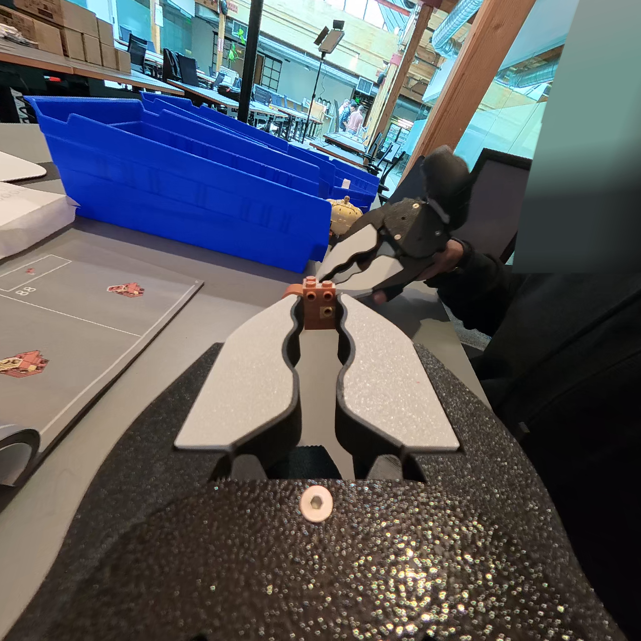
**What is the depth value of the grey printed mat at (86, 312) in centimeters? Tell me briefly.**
Roughly 20.4 cm from the viewpoint.

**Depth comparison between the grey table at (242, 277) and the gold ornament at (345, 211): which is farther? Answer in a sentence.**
The more distant is the gold ornament.

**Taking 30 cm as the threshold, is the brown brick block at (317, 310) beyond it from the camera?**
Nope.

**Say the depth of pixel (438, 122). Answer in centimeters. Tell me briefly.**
Roughly 142.3 cm from the viewpoint.

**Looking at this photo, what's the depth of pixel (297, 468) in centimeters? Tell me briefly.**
Looks like 16.9 cm.

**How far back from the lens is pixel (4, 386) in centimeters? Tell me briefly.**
Somewhere near 14.7 cm.

